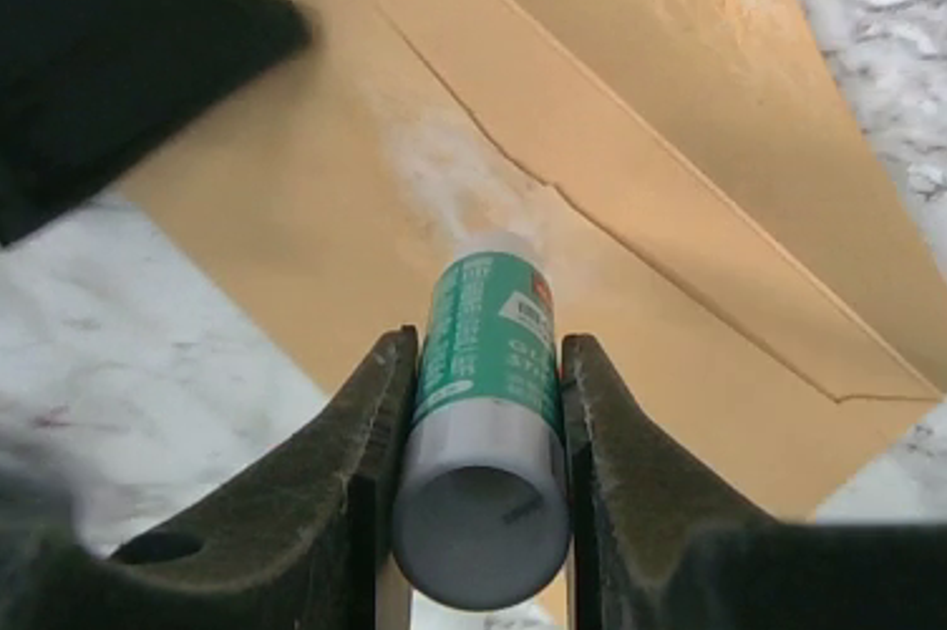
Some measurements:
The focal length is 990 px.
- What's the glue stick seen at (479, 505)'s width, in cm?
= 1.7
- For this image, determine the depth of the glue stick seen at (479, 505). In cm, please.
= 10.9
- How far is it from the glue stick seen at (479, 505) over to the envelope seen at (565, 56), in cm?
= 14.0
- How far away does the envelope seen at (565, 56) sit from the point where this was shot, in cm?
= 22.9
